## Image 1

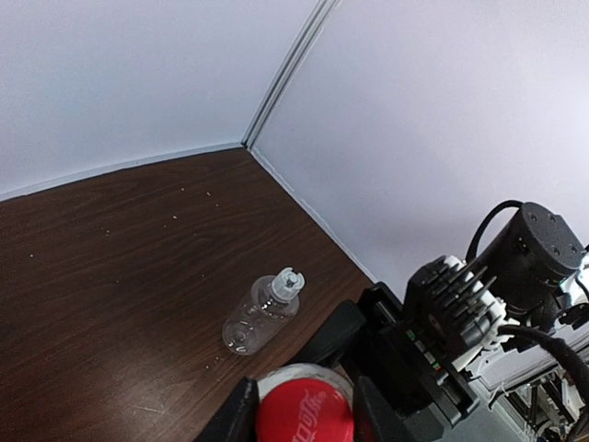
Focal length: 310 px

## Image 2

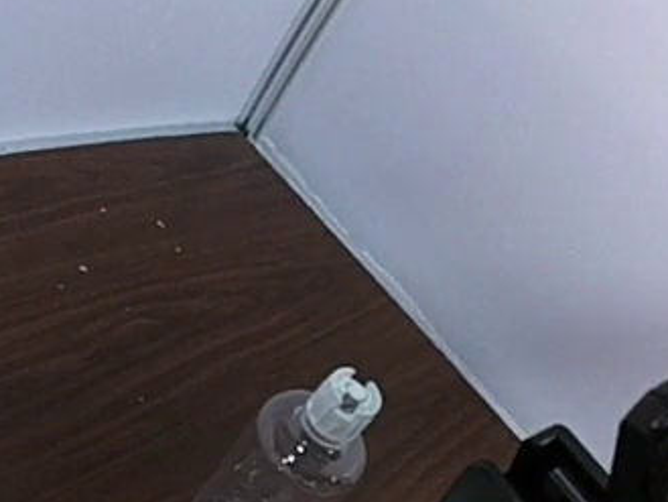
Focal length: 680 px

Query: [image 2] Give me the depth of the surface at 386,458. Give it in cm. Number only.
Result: 58.1
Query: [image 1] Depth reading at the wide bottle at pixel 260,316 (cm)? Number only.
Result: 37.8
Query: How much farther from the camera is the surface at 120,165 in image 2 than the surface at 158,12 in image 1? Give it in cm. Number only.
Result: 30.3
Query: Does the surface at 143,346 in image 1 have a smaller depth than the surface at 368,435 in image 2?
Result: Yep.
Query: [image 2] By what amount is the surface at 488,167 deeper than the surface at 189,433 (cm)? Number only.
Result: 24.5
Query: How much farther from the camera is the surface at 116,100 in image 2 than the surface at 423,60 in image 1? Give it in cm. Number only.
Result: 15.7
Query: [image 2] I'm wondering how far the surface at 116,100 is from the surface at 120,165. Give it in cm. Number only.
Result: 8.2
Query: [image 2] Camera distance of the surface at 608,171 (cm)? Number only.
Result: 66.1
